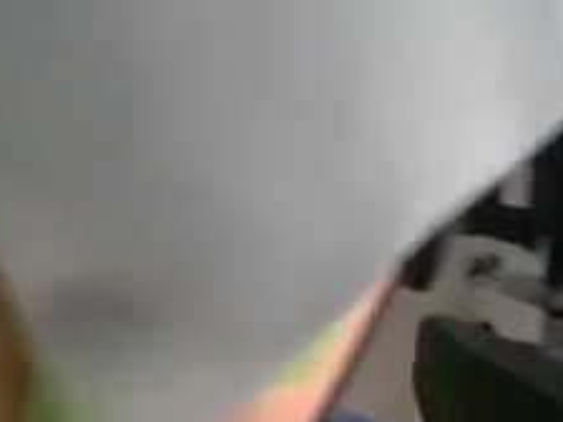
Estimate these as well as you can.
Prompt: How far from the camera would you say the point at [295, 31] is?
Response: 8.7 cm

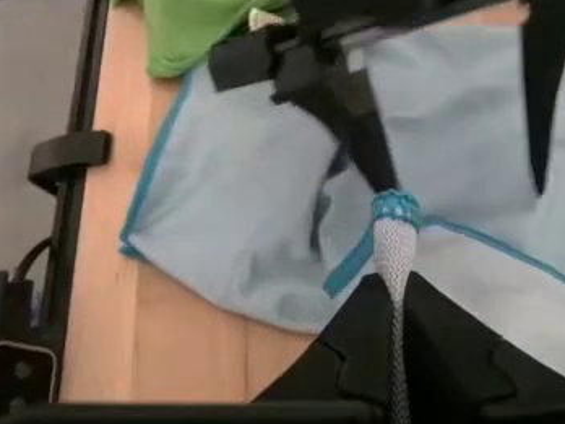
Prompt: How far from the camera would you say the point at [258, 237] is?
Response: 29.5 cm

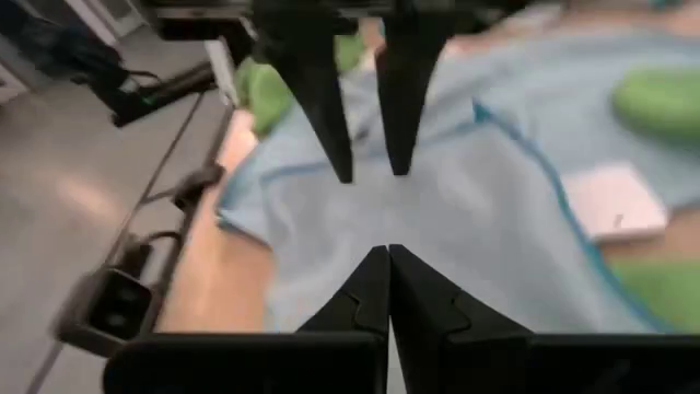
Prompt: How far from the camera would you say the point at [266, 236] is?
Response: 25.5 cm

